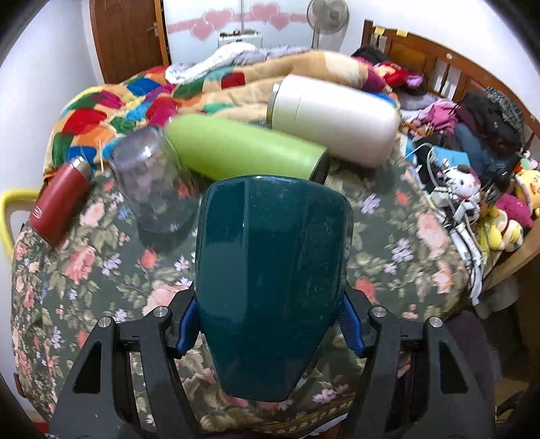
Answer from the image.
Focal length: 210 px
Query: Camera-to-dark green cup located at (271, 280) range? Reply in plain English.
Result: About 66 millimetres from the camera.
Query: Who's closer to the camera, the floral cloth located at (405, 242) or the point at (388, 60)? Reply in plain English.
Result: The floral cloth located at (405, 242) is closest.
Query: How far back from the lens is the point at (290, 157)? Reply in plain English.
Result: About 148 millimetres.
